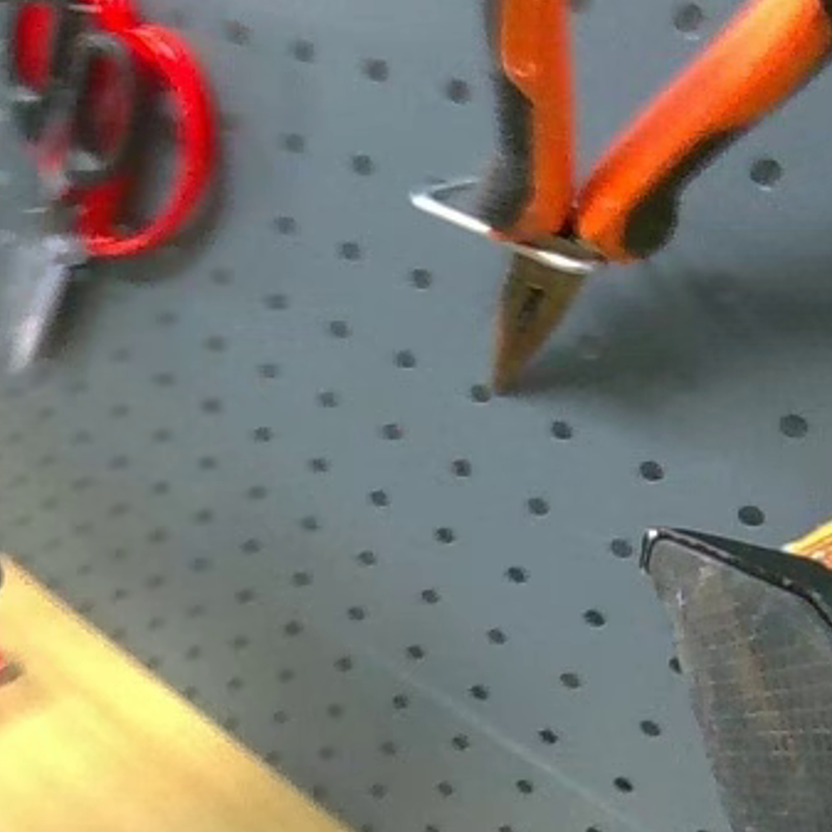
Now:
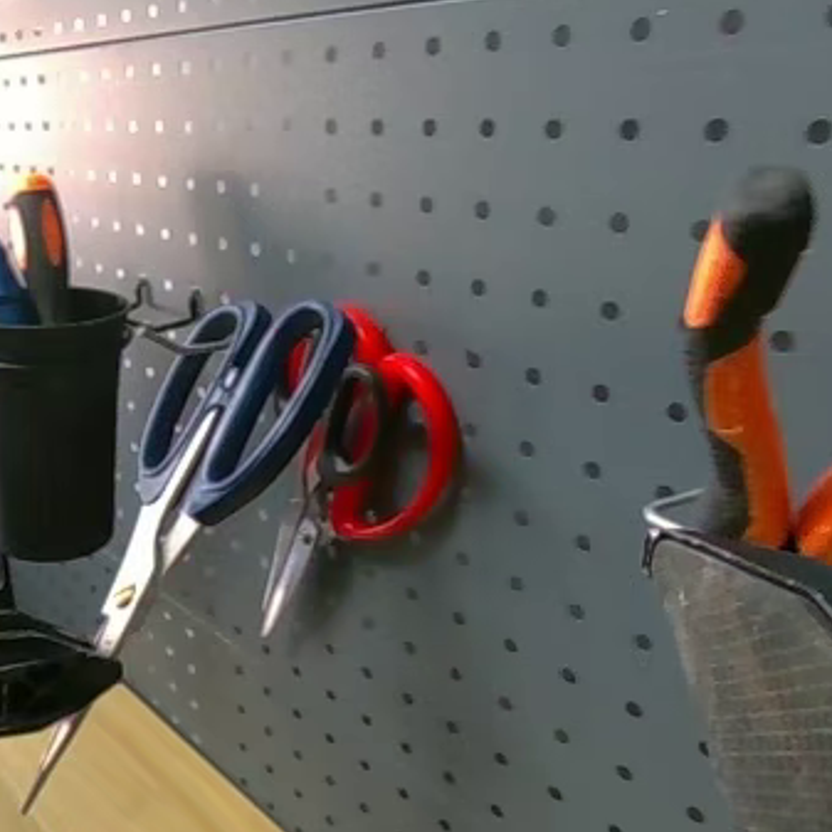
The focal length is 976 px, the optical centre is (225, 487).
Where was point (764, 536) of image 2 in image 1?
[542, 213]
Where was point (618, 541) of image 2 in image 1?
[387, 249]
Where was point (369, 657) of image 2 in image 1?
[122, 395]
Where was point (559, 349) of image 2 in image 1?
[333, 16]
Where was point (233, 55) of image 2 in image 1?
out of view
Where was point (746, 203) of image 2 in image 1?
out of view
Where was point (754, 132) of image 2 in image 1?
out of view
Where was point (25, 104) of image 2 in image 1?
out of view
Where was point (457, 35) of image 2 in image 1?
out of view
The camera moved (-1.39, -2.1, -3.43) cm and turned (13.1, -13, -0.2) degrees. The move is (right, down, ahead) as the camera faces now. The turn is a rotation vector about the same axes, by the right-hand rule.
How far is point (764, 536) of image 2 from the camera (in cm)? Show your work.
In image 1: (542, 213)
Lens distortion: small
Corrected for the turn = (542, 213) rotated by (-13.1, 13, 0.2) degrees = (794, 429)
Disparity in y = 429 - 536 = -107 px
Pixels from centre = 429 - 487 = -58 px
Depth = (focal length * move down - pixels from centre * move ahead) / disparity = (976 * (-2.1) - (-58) * (-3.43)) / (-107) = (-2049.6 - 198.94) / (-107) = -2248.54 / (-107) = 21.0 cm
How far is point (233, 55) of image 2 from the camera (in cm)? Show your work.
In image 1: out of view, so can't triangulate
Depth by eye: about 37.3 cm
